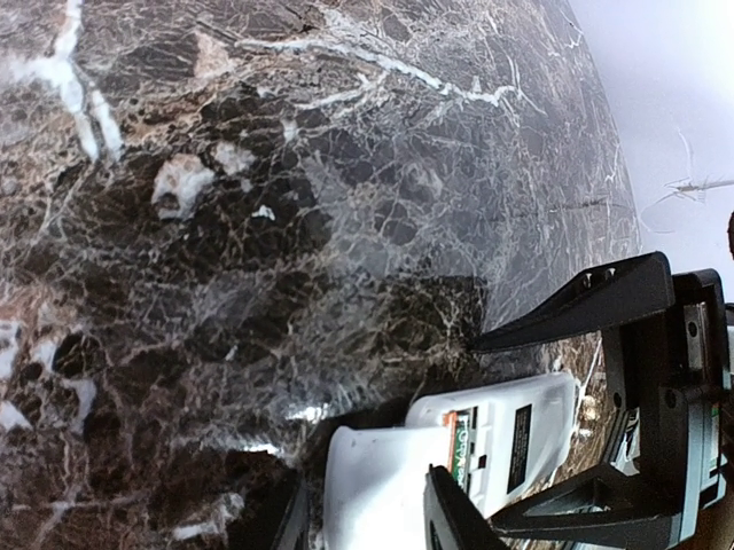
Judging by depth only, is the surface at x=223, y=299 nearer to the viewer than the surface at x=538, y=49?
Yes.
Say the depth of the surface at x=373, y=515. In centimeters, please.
Around 9.7 cm.
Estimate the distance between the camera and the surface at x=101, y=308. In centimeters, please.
Its depth is about 6.9 cm.
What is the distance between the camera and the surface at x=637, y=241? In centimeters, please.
It's roughly 47.9 cm from the lens.
